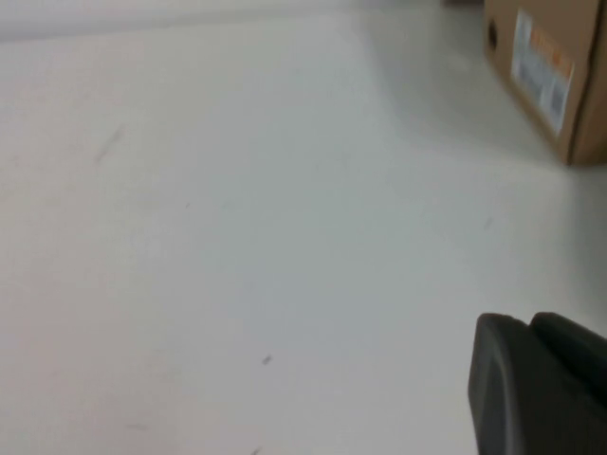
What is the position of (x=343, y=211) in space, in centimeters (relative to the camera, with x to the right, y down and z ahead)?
(3.0, -1.6, 39.1)

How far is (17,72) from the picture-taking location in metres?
0.664

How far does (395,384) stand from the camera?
0.279 meters

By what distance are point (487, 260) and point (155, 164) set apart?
0.272 meters

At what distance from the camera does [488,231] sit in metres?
0.360

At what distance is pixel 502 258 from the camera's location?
1.115ft

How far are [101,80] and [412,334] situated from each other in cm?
47.3

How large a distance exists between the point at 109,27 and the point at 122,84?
6.90 inches

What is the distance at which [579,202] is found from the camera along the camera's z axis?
0.372m

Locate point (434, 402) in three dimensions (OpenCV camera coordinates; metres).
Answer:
(0.063, 0.078, 0.269)

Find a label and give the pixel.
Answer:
(542,67)

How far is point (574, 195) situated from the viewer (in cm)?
37.9

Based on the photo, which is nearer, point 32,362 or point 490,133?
point 32,362

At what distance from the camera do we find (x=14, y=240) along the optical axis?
0.404 metres

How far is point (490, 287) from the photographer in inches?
12.69

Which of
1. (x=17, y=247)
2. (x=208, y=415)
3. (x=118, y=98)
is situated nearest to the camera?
(x=208, y=415)

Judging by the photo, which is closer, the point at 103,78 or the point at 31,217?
the point at 31,217

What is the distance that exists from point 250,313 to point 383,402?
9.3cm
